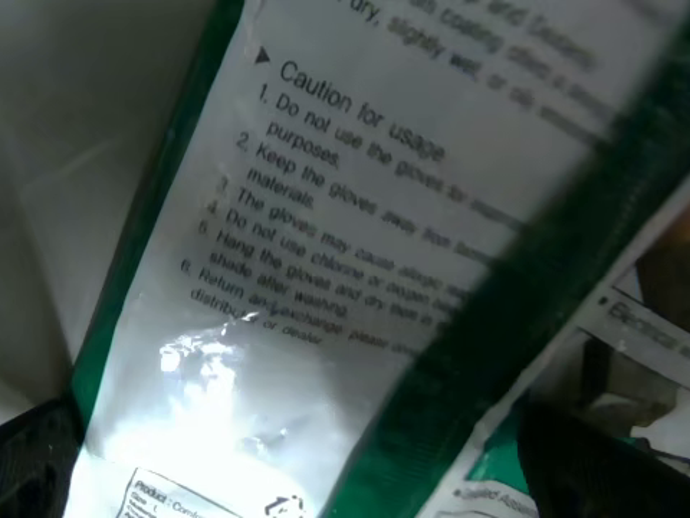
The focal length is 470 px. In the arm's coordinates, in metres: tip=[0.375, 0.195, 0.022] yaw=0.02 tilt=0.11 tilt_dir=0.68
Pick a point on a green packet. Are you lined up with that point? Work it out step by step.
Green packet: at (311, 311)
Spot straight below the gripper: (289, 424)
Offset right in the picture ≈ 0.004 m
Offset up in the picture ≈ 0.029 m
Picture right, in the arm's axes = (cos(yaw), sin(yaw)) = (cos(0.02), sin(0.02)) = (1.000, 0.020)
Picture up, in the arm's axes = (-sin(yaw), cos(yaw)) = (-0.020, 1.000)
Move = offset right * picture right + offset up * picture up = 0.004 * (1.000, 0.020) + 0.029 * (-0.020, 1.000) = (0.003, 0.029) m
Goal = tip + move = (0.375, 0.195) + (0.003, 0.029) = (0.378, 0.224) m
Distance to move = sqrt(0.003^2 + 0.029^2) = 0.029 m
Lined up (within 0.02 m)? 0.029 >= 0.02, so no
